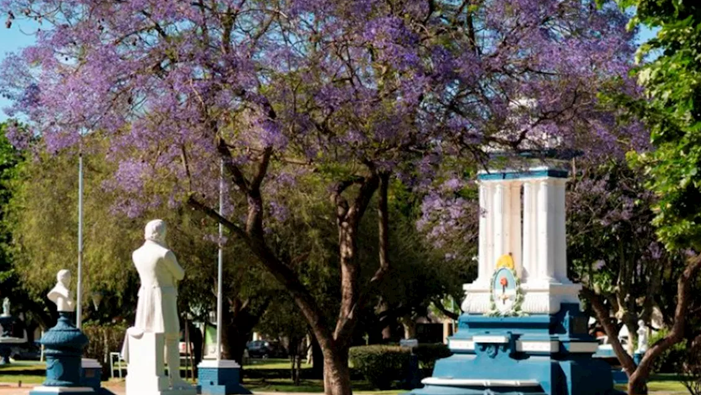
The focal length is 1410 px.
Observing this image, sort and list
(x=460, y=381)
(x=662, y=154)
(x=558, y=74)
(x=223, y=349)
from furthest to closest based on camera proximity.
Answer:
1. (x=223, y=349)
2. (x=460, y=381)
3. (x=558, y=74)
4. (x=662, y=154)

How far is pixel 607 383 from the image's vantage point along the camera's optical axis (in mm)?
29715

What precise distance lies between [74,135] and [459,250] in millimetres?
20303

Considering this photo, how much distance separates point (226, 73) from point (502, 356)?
14.7 meters

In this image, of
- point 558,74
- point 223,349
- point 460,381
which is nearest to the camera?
point 558,74

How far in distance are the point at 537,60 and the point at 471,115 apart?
1.13m

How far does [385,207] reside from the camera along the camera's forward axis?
19.5 m

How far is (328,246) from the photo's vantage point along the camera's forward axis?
3738cm

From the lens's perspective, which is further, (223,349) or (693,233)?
(223,349)

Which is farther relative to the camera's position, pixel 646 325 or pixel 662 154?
pixel 646 325

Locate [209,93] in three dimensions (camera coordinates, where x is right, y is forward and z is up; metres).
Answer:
(-1.67, 16.74, 1.24)

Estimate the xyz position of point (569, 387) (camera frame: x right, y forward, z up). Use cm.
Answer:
(447, 2876, -386)

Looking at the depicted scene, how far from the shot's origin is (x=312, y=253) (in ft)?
122

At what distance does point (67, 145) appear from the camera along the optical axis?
688 inches

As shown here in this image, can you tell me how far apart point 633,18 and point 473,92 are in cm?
333

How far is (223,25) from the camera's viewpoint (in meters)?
16.9

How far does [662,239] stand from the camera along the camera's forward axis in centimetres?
1558

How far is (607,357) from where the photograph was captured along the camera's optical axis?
4720 centimetres

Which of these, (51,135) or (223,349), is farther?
(223,349)

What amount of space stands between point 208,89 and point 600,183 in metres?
18.6

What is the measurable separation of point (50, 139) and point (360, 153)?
12.6 feet

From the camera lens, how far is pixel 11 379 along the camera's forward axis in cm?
4219

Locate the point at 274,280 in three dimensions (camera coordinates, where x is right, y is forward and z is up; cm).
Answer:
(-202, 3738, -220)
